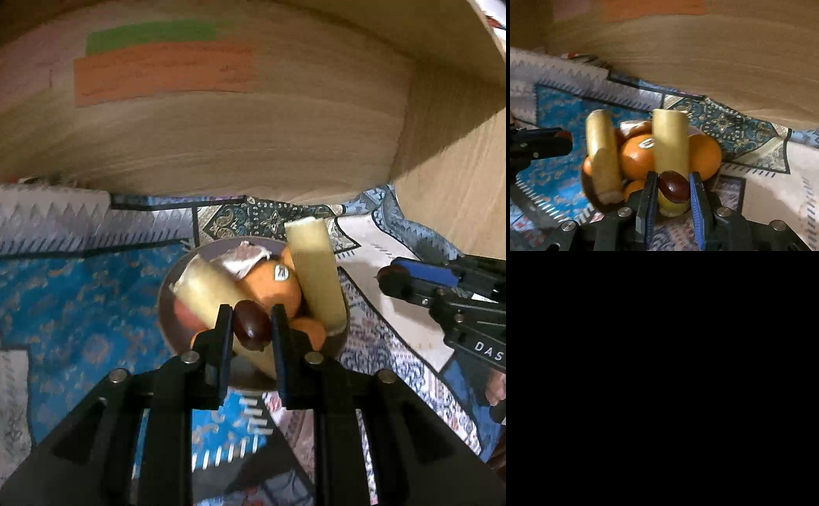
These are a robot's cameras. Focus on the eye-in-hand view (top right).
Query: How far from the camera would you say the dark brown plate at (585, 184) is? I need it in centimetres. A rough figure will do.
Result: 22 cm
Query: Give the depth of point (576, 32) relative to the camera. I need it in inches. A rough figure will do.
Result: 14 in
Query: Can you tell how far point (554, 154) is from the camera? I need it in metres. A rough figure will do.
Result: 0.14 m
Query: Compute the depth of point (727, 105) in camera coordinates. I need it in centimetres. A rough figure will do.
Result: 32 cm
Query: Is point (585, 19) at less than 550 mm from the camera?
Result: yes
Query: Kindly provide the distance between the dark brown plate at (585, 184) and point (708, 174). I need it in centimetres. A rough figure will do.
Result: 16 cm
